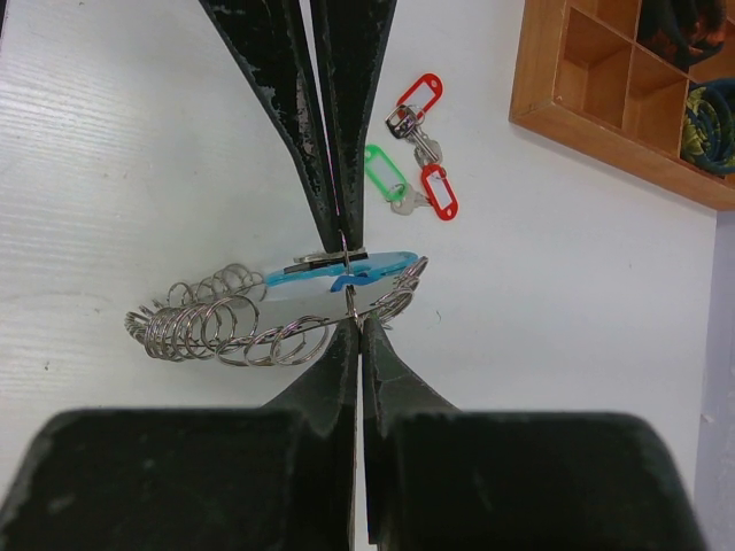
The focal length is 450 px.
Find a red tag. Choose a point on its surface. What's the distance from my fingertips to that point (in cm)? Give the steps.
Where the fingertips would meet: pixel (361, 327), depth: about 14.9 cm
Red tag: pixel (434, 180), depth: about 35.8 cm
Ahead = object depth - fingertip depth = 35.8 - 14.9 = 20.9 cm
Right of the fingertips: about 5.6 cm
Down from the fingertips: about -9.4 cm
Distance = sqrt(ahead^2 + right^2 + down^2) = sqrt(20.9^2 + 5.6^2 + (-9.4)^2) = 23.6 cm
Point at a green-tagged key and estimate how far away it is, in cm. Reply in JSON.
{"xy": [381, 171], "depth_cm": 34.0}
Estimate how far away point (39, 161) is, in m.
0.249
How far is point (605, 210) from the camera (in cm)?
45.1
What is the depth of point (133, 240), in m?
0.269
